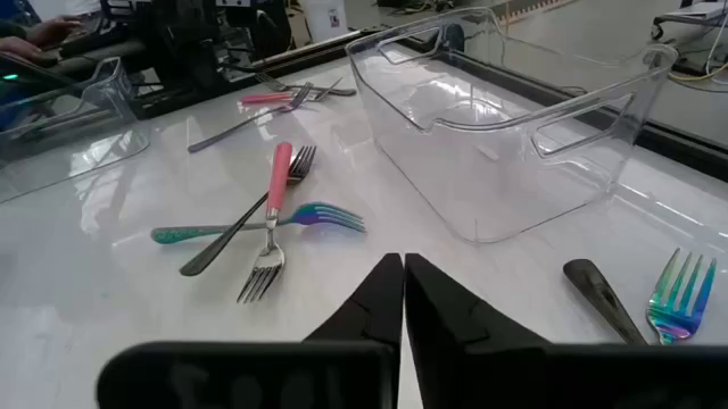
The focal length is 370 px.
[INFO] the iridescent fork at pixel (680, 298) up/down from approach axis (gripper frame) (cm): 7.0 down
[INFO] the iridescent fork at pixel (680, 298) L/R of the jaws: right
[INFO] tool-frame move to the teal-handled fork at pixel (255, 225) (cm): 11.2 left, 7.6 down, 20.7 forward
